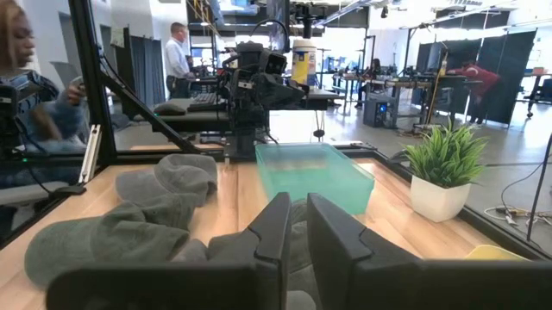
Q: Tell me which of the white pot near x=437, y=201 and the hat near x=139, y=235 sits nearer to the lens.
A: The hat is in front.
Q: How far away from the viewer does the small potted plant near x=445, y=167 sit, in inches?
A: Somewhere near 17.5 inches.
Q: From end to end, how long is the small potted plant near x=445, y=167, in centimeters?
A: I'd say 15.2 centimeters.
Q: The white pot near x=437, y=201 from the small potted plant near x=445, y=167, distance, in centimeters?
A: I'd say 6.0 centimeters.
